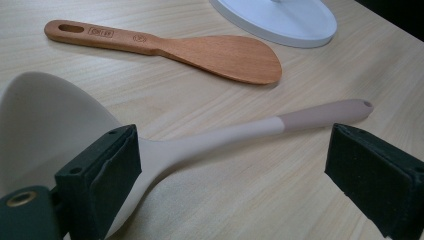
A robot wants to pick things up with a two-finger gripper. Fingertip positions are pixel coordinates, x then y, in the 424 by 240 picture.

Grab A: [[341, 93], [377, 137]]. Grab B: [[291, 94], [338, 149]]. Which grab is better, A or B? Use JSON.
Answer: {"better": "B", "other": "off_balance"}

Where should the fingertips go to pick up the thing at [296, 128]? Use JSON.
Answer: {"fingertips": [[289, 99], [323, 147]]}

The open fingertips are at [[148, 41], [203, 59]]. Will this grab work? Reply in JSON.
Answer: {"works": false, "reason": "too_narrow"}

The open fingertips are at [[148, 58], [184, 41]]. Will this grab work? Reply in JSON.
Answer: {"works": false, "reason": "slips"}

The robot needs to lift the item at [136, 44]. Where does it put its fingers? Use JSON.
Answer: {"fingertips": [[173, 69], [178, 34]]}

